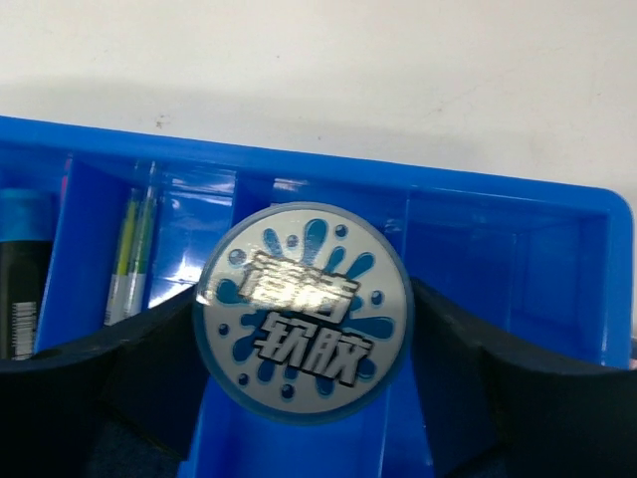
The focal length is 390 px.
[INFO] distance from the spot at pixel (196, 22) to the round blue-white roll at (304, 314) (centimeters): 23.7
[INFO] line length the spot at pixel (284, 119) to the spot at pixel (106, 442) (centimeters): 21.2
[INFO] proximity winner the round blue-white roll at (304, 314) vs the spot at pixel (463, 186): round blue-white roll at (304, 314)
